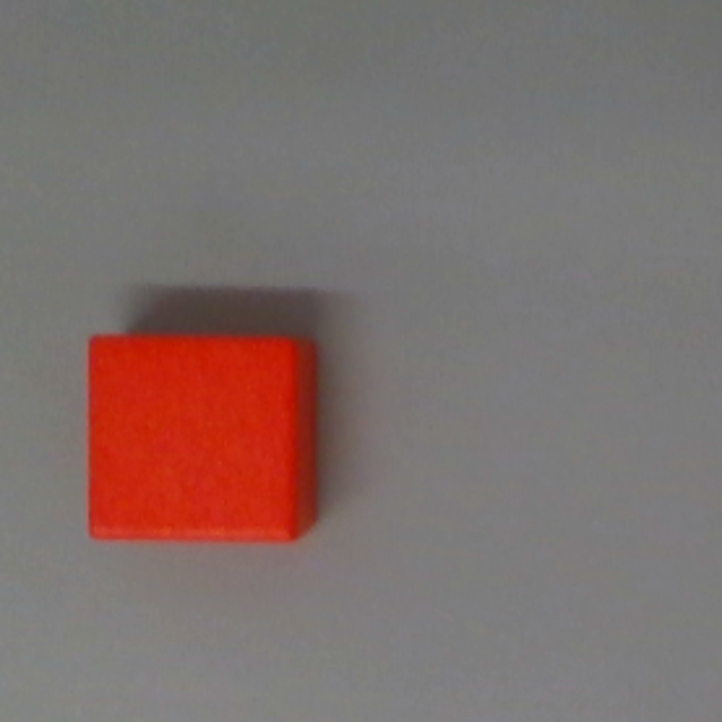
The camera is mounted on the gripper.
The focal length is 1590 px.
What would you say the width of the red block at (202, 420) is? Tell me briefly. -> 4.6 cm or so.
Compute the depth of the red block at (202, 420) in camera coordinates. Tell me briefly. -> The depth is 34.1 cm.
